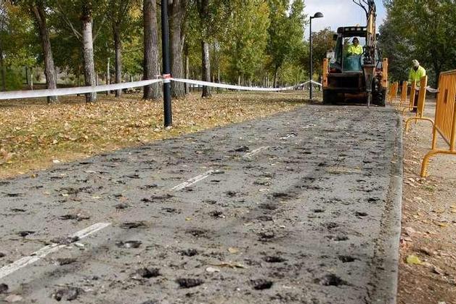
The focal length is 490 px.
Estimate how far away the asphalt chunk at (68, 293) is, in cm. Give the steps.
Endpoints: (53, 293), (80, 293)
Real span ≈ 14.8 cm
Span in pixels = 80 - 53 = 27 px
Depth = focal length · real span / span in pixels = 490 · 14.8 / 27 = 268.6 cm
